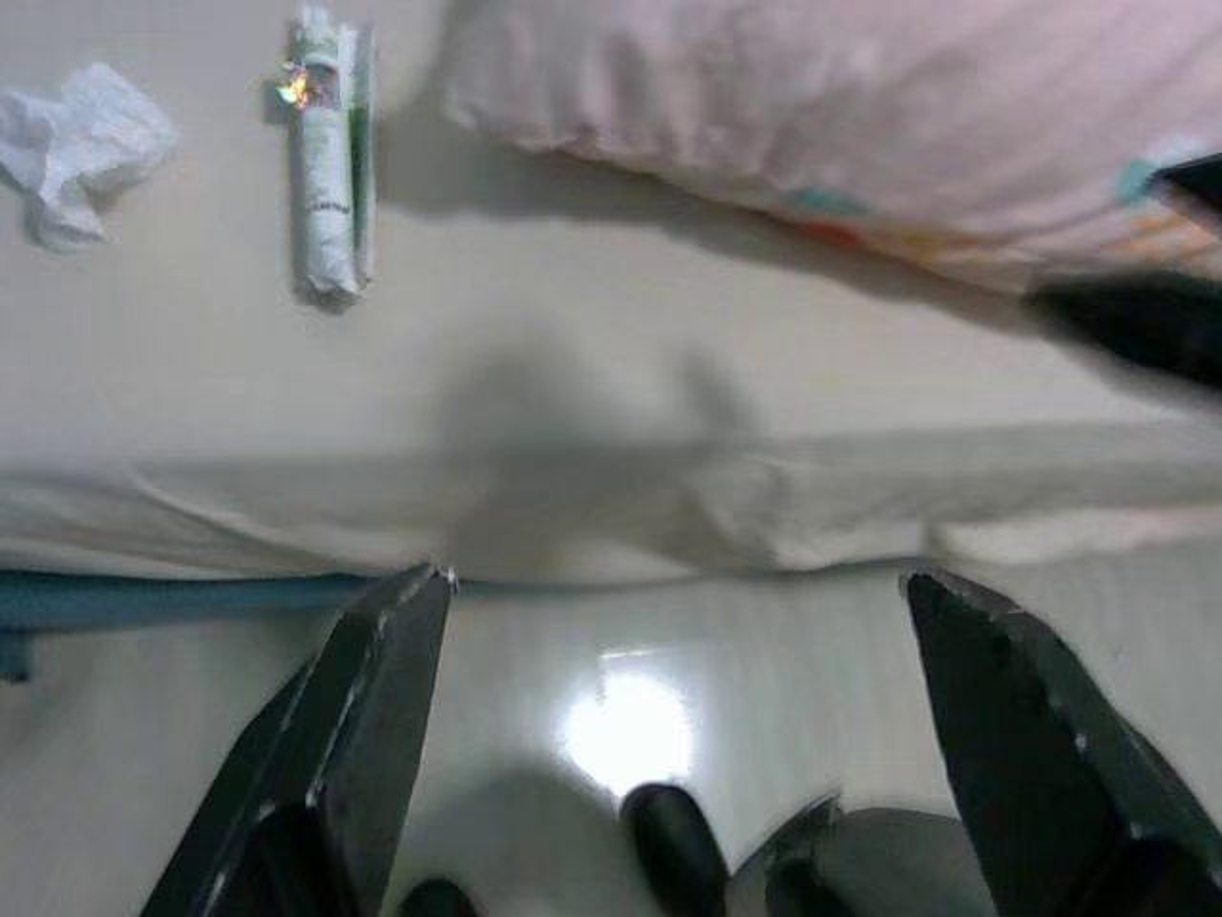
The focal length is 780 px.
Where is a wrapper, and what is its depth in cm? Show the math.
Position in the image: (327, 157)
Edges: (289, 156), (375, 156)
Size in the image = 375 - 289 = 86 px
Physical size ≈ 3.6 cm
Distance from the camera = focal length × physical size / size in the image = 780 × 3.6 / 86 = 32.7 cm
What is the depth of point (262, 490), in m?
0.319
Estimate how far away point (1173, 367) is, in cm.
18.9
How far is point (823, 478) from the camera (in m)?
0.403
